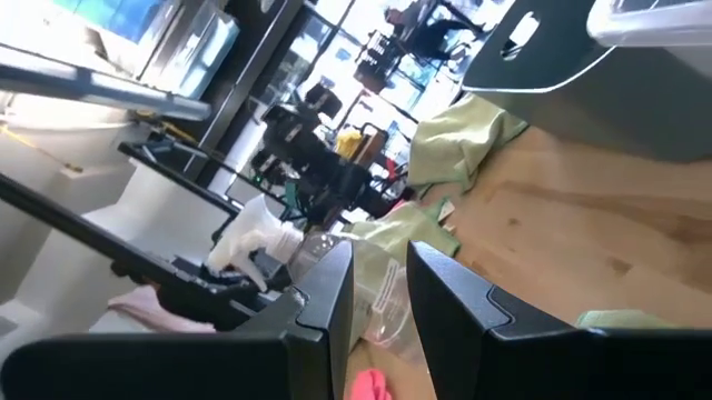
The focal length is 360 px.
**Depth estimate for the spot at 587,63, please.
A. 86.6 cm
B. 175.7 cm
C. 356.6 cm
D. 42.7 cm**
D

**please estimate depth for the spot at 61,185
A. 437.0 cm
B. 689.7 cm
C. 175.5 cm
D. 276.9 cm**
D

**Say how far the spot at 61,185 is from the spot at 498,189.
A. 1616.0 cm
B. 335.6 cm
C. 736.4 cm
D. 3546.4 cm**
B

